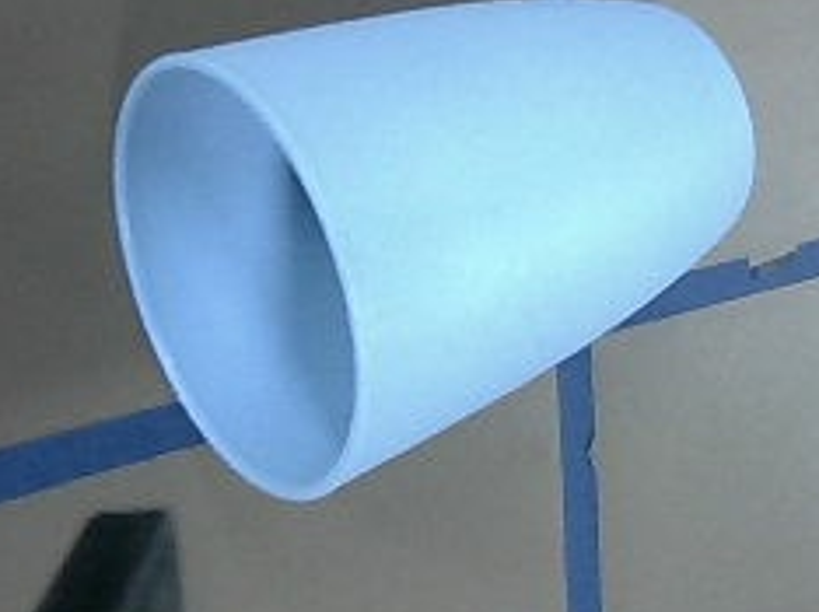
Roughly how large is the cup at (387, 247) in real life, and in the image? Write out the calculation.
Physical span: about 12.2 cm
Endpoints: (139, 297), (750, 175)
Span in the image = sqrt((750 - 139)^2 + (297 - 175)^2) = 623 px
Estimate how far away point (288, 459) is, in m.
0.28
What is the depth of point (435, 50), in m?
0.29
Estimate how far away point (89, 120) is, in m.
0.31
